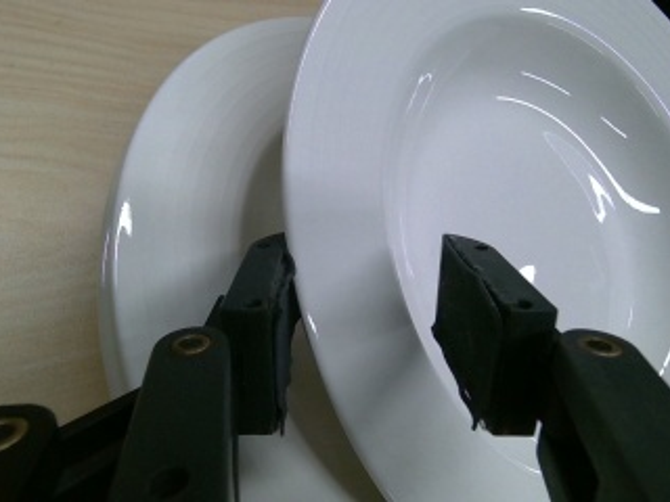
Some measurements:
Depth of the surface at (x=545, y=275) from the viewer? Looks like 7.0 in.
Along the viewing direction, how far away is the surface at (x=53, y=124)? Estimated at 5.5 in.
How far off is the surface at (x=380, y=155) from whoever took this picture? That's 4.5 in.
How far does the camera sit from the top plate seen at (x=516, y=157)? It's roughly 7.3 in from the lens.
Between the surface at (x=53, y=124) and the top plate seen at (x=516, y=157), what's the distance? ~6.6 in
